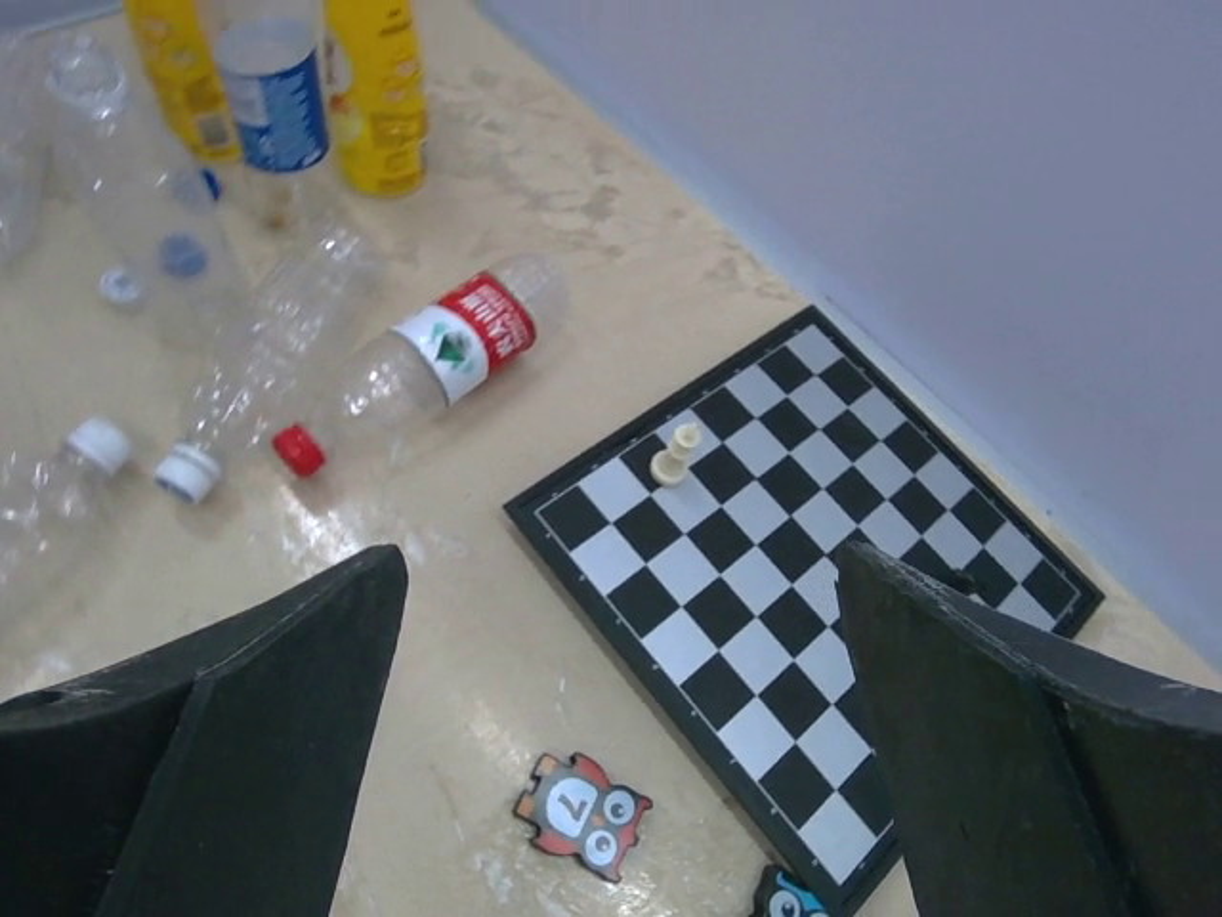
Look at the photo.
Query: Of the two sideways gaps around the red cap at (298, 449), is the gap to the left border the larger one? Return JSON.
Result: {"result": "no"}
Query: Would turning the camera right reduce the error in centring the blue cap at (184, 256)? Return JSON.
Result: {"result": "no"}
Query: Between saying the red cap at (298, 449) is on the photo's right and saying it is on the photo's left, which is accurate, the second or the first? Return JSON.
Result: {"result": "the second"}
